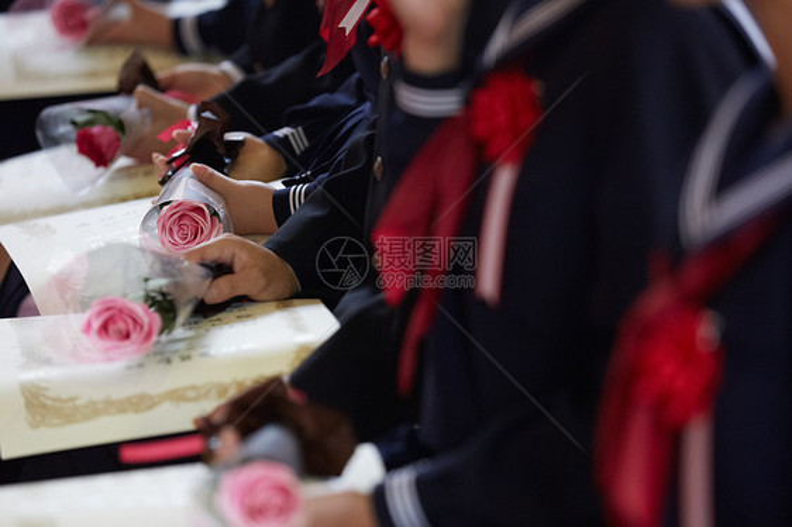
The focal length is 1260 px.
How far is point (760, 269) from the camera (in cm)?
127.2
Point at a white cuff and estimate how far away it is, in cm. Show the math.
Pixel: (429, 100)
Edge pixels: (395, 96), (464, 104)
Apparent size = √((464 - 395)² + (104 - 96)²) = 69 px
Real size ≈ 8.0 cm
Distance = focal length · real size / apparent size = 1260 · 8.0 / 69 = 146.1 cm
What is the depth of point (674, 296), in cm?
127.7
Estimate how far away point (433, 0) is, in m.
1.400
